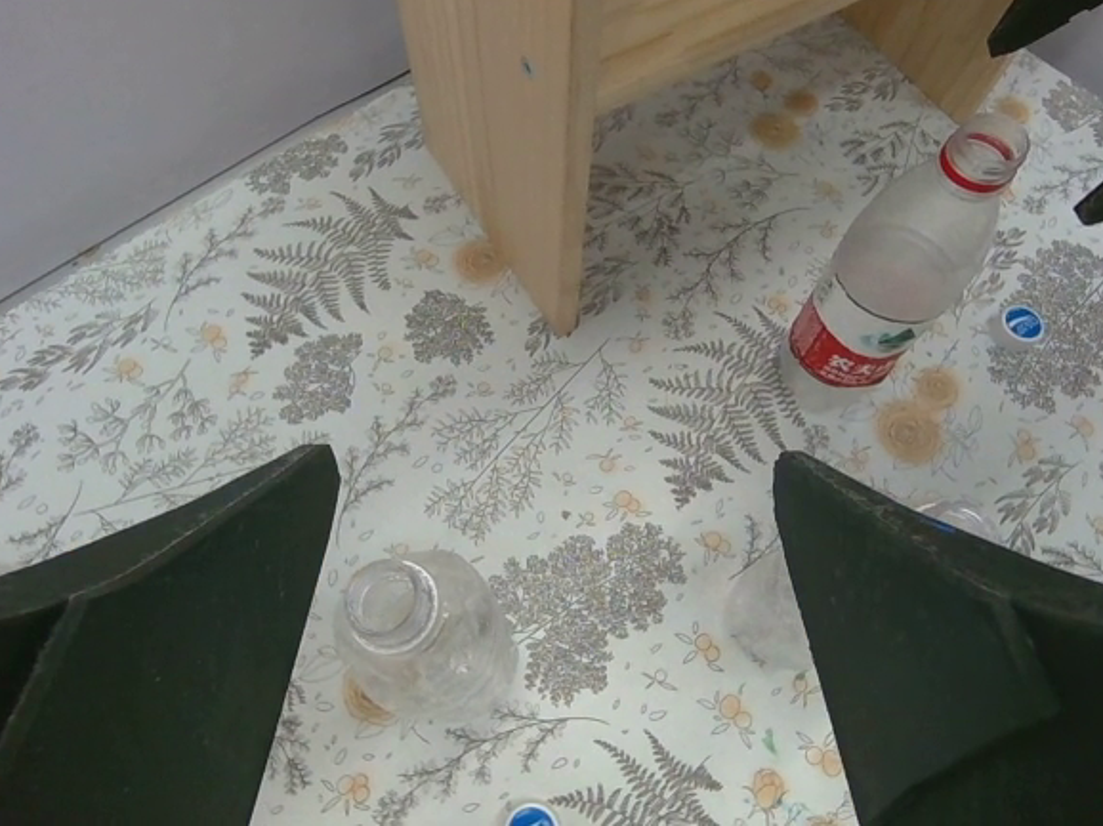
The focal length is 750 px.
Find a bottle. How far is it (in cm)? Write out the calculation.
Pixel: (907, 258)
Opposite edges: (858, 216), (953, 305)
Apparent size = √((953 - 858)² + (305 - 216)²) = 130 px
Real size ≈ 6.3 cm
Distance = focal length · real size / apparent size = 750 · 6.3 / 130 = 36.3 cm
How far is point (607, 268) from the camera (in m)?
0.543
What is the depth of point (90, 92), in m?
0.484
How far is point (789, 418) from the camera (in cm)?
49.6
